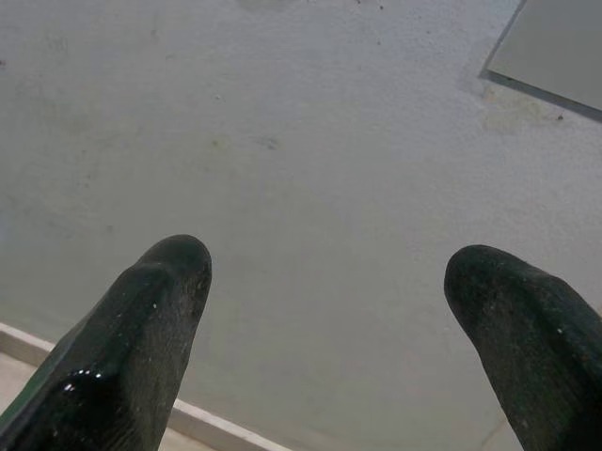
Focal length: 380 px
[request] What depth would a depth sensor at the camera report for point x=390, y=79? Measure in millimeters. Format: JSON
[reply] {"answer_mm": 416}
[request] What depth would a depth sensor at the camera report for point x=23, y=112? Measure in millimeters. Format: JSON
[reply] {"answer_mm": 541}
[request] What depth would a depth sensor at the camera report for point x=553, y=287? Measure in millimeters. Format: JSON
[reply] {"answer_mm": 74}
